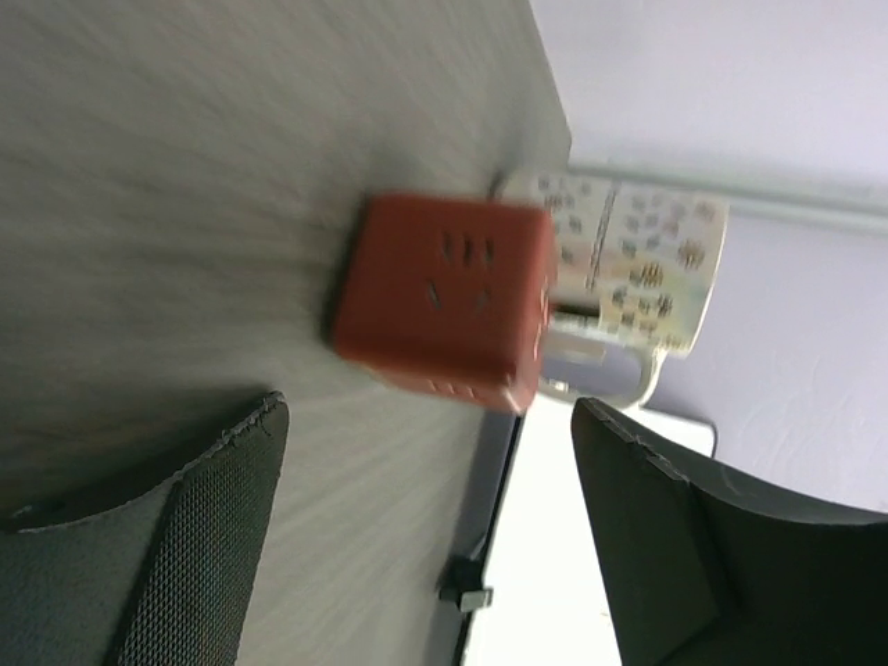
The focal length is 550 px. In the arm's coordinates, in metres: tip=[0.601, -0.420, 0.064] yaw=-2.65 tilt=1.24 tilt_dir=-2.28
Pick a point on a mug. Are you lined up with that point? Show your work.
Mug: at (640, 243)
Going straight down, the gripper lands at: (313, 375)
Offset right in the image ≈ 0.160 m
Offset up in the image ≈ -0.004 m
Image right, in the arm's axes = (cos(yaw), sin(yaw)) = (cos(-2.65), sin(-2.65)) = (-0.882, -0.472)
Image up, in the arm's axes = (-sin(yaw), cos(yaw)) = (0.472, -0.882)
Move = offset right × image right + offset up × image up = 0.160 × (-0.882, -0.472) + (-0.004) × (0.472, -0.882) = (-0.143, -0.072) m
Target = tip + move = (0.601, -0.420) + (-0.143, -0.072) = (0.458, -0.492) m
Distance to move = √((-0.143)² + (-0.072)²) = 0.160 m
Lined up (within 0.02 m)? 0.160 ≥ 0.02, so no
